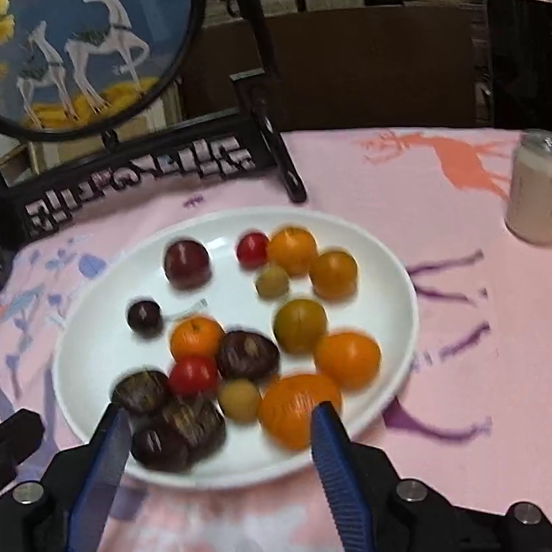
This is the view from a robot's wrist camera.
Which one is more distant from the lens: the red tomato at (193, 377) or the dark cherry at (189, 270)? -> dark cherry
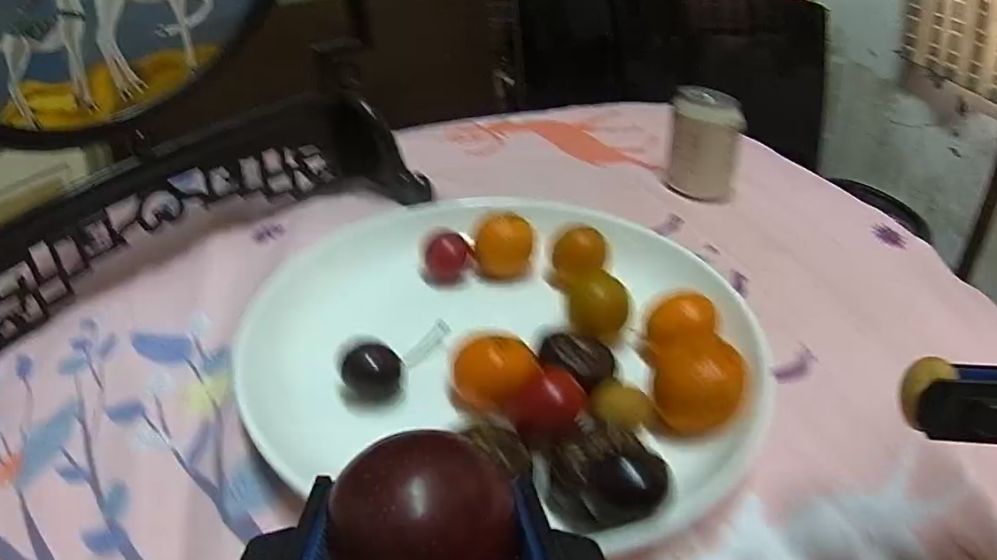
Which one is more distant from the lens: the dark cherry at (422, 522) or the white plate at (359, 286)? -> white plate
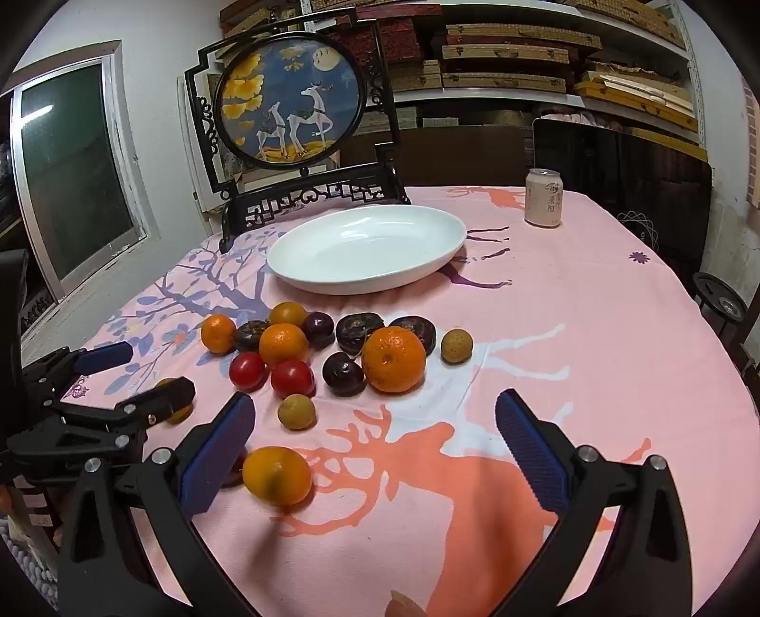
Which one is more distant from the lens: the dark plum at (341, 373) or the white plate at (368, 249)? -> white plate
